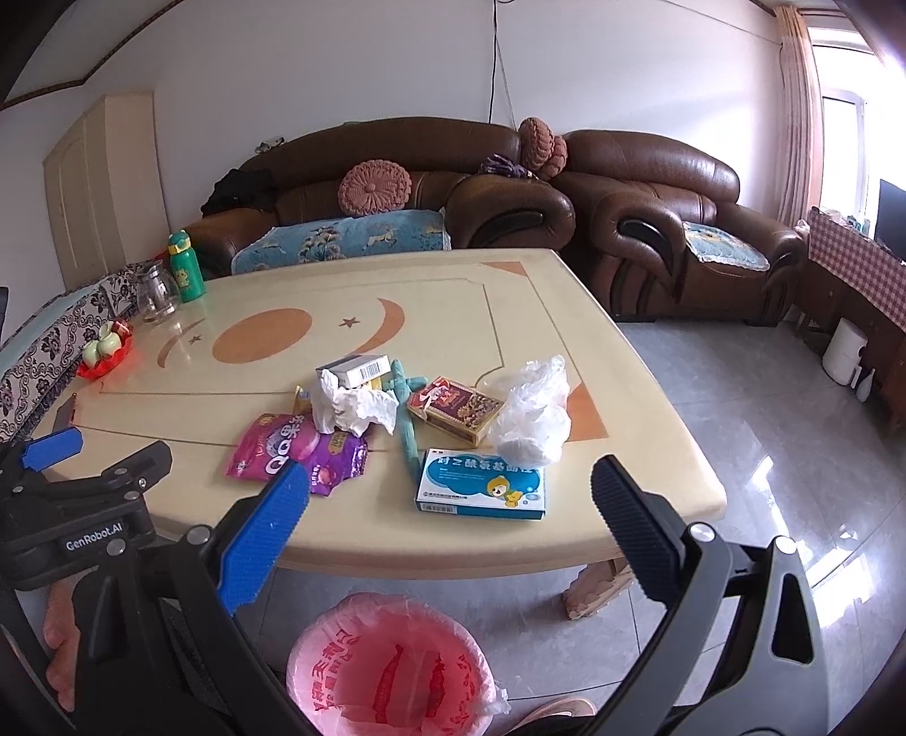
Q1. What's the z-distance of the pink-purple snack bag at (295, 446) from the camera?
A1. 0.33m

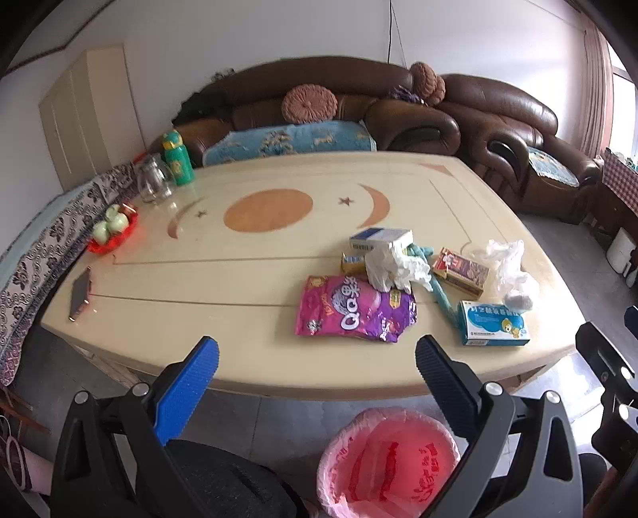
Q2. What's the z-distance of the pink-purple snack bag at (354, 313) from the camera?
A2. 0.30m

